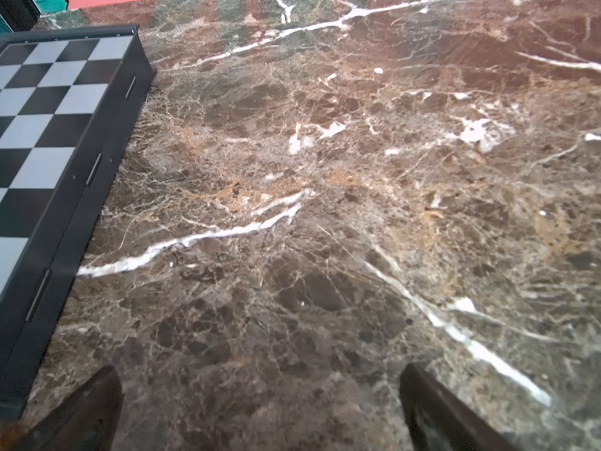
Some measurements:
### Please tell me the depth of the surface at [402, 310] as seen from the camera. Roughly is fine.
The surface at [402, 310] sits about 15 cm away.

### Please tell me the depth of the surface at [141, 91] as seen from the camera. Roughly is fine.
The surface at [141, 91] sits about 21 cm away.

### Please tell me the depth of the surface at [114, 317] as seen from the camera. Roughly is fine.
The surface at [114, 317] sits about 14 cm away.

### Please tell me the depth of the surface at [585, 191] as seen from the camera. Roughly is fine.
The surface at [585, 191] sits about 18 cm away.

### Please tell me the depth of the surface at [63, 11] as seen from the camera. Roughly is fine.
The surface at [63, 11] sits about 29 cm away.

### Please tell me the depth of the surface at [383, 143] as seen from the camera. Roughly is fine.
The surface at [383, 143] sits about 20 cm away.

